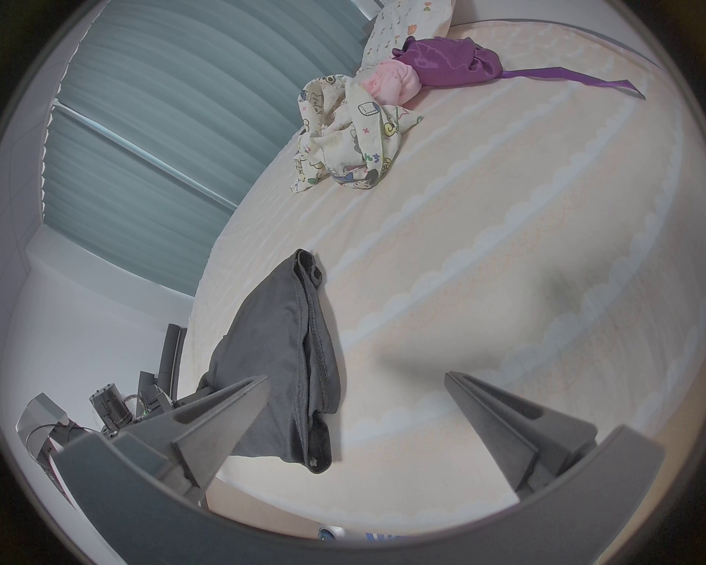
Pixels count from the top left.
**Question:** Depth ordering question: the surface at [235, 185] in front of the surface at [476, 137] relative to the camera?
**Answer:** nope

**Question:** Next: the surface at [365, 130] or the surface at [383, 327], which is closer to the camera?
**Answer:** surface at [383, 327]

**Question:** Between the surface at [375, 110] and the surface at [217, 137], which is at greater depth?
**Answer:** surface at [217, 137]

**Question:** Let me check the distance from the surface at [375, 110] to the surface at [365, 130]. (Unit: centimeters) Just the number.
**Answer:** 4

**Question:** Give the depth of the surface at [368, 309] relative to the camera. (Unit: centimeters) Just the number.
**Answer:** 16

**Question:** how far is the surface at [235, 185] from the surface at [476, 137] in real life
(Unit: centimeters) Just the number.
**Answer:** 177

